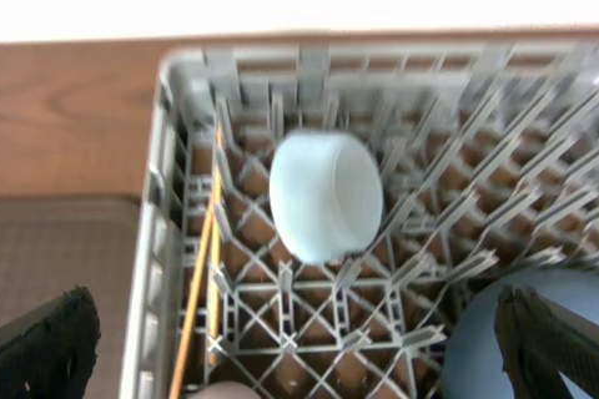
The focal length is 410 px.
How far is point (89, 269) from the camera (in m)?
0.392
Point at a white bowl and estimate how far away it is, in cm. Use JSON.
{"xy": [325, 182], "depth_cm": 30.5}
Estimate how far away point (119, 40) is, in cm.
53.5
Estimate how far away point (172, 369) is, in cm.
32.9
